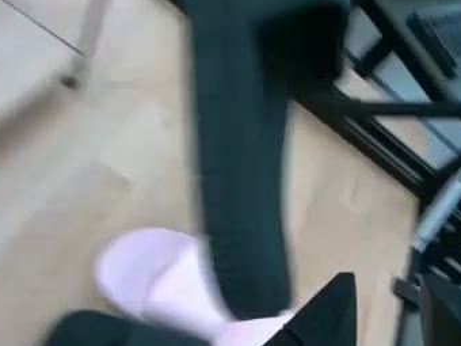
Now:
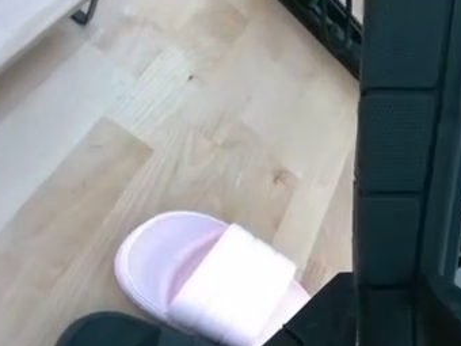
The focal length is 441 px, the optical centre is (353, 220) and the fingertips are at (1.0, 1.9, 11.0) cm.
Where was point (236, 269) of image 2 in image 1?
[203, 272]
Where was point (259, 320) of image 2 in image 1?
[223, 316]
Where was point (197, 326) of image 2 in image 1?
[167, 321]
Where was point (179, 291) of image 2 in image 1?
[154, 292]
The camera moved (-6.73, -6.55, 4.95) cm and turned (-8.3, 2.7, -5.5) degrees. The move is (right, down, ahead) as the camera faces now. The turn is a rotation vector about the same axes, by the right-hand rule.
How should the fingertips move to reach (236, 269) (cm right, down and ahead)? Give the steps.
Same point in image 1: (203, 272)
Lens distortion: small
Without the rotation = (203, 272) rotated by (8.3, -2.7, 5.5) degrees = (179, 193)
Parallax in y = 193 - 269 = -76 px
Pixels from centre = 193 - 220 = -27 px
Depth = (focal length * move down - pixels from centre * move ahead) / parallax = (441 * (-6.55) - (-27) * 4.95) / (-76) = (-2888.55 - (-133.65)) / (-76) = -2754.9 / (-76) = 36.2 cm
Right of the camera = (x - centre x) * depth / focal length = (236 - 353) * 36.2 / 441 = -9.6 cm
Down from the camera = (y - centre y) * depth / focal length = (269 - 220) * 36.2 / 441 = 4.0 cm
From the fingertips = (right, down, depth) - fingertips = (-9.6, 4.0, 36.2) - (1.0, 1.9, 11.0) = (-10.6, 2.1, 25.2) cm
Between the fingers? no
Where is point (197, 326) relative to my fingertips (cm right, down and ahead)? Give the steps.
Same point in image 1: (167, 321)
Lens distortion: small
Without the rotation = (167, 321) rotated by (8.3, -2.7, 5.5) degrees = (140, 238)
Parallax in y = 238 - 326 = -88 px
Pixels from centre = 238 - 220 = 18 px
Depth = (focal length * move down - pixels from centre * move ahead) / parallax = (441 * (-6.55) - 18 * 4.95) / (-88) = (-2888.55 - 89.1) / (-88) = -2977.65 / (-88) = 33.8 cm
Right of the camera = (x - centre x) * depth / focal length = (197 - 353) * 33.8 / 441 = -12.0 cm
Down from the camera = (y - centre y) * depth / focal length = (326 - 220) * 33.8 / 441 = 8.1 cm
From the fingertips = (right, down, depth) - fingertips = (-12.0, 8.1, 33.8) - (1.0, 1.9, 11.0) = (-13.0, 6.2, 22.8) cm
Between the fingers? no
